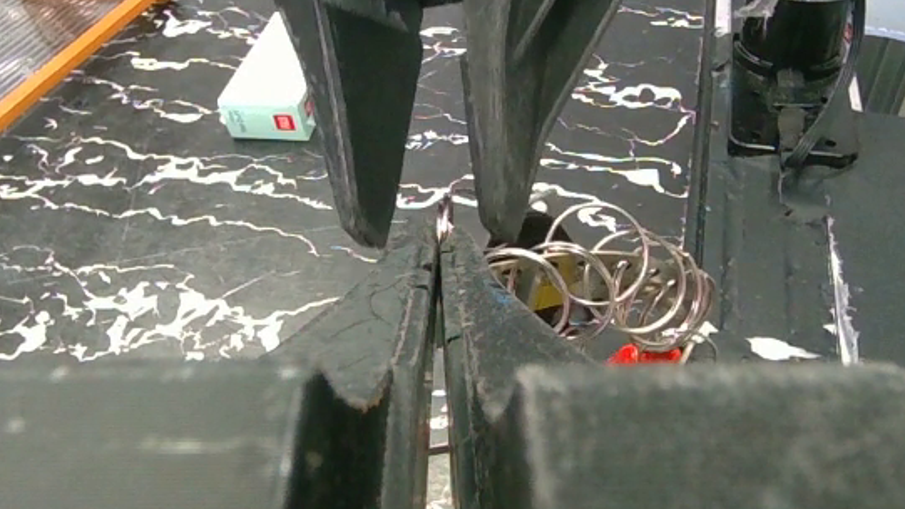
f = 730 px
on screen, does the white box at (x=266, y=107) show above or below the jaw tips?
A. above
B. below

A

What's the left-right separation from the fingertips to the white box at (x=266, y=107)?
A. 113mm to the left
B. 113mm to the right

A

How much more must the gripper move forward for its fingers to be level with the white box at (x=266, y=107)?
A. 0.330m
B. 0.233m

B

